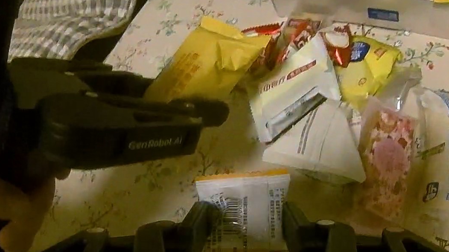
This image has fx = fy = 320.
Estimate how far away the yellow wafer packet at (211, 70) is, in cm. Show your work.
Real size ≈ 4.8 cm
Edge pixels: (179, 46), (233, 87)
Size in the image = √((233 − 179)² + (87 − 46)²) = 68 px
Distance from the camera = focal length × real size ÷ size in the image = 320 × 4.8 ÷ 68 = 22.6 cm
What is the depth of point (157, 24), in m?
0.419
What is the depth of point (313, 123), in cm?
21.7
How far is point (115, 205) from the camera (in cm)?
28.7
